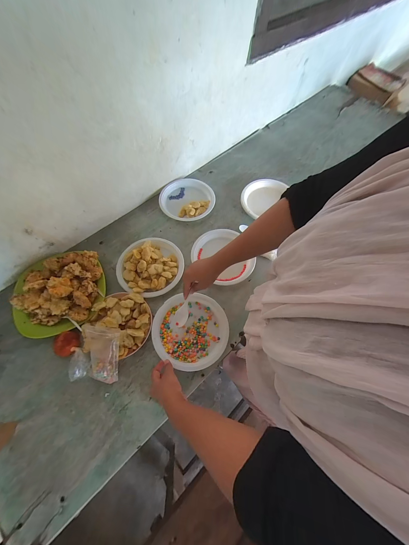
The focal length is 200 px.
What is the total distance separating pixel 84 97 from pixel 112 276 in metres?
0.438

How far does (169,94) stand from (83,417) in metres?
0.852

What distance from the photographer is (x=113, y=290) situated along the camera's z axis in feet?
1.969

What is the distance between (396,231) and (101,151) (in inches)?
24.34

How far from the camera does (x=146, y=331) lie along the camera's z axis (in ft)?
1.798

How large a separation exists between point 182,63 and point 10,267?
730 mm

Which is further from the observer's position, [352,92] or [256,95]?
[352,92]

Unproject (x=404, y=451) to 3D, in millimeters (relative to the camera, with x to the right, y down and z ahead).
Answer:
(120, 108, 121)

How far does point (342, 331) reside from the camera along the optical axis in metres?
0.168

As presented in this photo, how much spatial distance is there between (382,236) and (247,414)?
71.7cm

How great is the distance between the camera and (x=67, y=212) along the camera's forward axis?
0.586 metres

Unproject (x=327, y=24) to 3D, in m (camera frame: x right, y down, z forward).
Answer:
(0.494, -0.999, 0.805)

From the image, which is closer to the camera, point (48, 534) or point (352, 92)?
point (48, 534)

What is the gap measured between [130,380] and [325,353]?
495 millimetres

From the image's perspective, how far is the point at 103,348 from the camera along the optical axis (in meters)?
0.508

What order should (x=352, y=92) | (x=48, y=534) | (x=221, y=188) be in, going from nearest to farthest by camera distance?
(x=48, y=534)
(x=221, y=188)
(x=352, y=92)

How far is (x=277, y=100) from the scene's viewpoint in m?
0.912

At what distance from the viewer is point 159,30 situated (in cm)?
42.1

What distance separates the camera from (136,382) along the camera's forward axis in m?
0.510

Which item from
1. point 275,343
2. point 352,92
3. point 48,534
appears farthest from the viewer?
point 352,92

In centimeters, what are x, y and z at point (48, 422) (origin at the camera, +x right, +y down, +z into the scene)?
(-36.7, 35.2, 47.0)

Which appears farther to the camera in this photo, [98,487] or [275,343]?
[98,487]

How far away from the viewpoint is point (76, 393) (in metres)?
0.498
